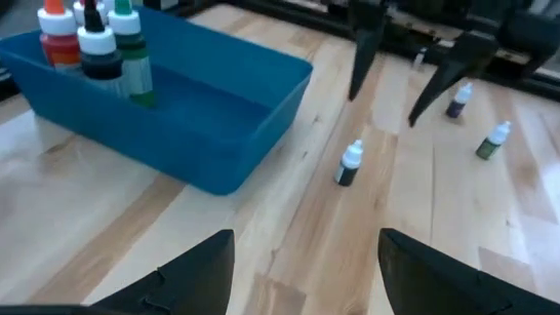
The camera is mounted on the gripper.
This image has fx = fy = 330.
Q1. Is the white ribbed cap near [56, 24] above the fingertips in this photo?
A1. Yes.

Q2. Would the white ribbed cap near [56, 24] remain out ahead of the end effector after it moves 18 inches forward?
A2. No

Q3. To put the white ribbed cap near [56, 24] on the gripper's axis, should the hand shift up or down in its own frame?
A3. Shift up.

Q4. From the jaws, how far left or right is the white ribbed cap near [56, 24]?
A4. It's 7.8 inches left.

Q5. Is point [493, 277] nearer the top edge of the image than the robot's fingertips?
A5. No.

